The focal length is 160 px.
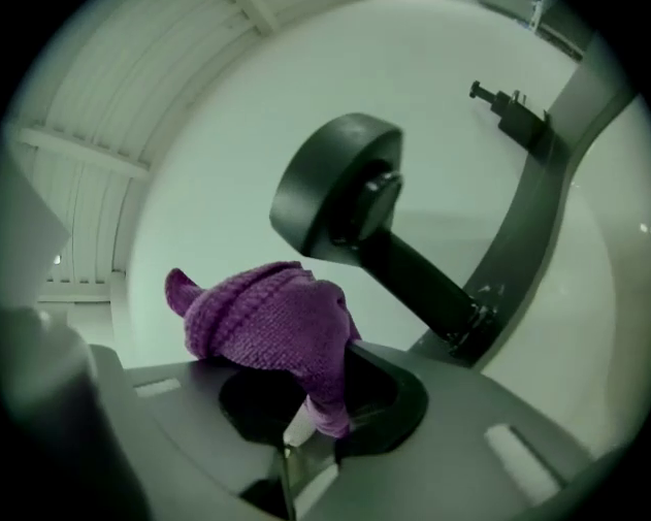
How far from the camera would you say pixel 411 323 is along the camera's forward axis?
0.17 meters

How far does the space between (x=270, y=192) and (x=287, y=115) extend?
0.722 feet

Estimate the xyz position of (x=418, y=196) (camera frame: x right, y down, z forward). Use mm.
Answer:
(125, -87, 183)

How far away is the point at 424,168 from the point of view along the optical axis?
7.11 inches

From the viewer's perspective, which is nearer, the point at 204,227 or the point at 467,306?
the point at 467,306

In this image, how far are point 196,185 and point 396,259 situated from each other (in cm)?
61.3

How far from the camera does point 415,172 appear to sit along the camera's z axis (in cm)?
18.5

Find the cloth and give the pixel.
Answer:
[268, 323]

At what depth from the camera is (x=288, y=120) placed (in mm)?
281

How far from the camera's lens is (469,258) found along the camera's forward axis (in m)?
0.16

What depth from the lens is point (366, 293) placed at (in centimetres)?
19.7

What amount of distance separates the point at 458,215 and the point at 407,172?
9.2 centimetres

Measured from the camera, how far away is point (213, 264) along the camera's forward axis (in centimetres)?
31.7

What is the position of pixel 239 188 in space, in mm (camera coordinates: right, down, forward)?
(-193, -162, 308)

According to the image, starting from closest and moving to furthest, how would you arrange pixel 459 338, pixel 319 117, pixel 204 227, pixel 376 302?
pixel 459 338 → pixel 376 302 → pixel 319 117 → pixel 204 227

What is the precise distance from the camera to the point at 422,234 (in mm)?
180

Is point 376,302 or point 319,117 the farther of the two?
point 319,117

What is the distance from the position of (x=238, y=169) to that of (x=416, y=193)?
382mm
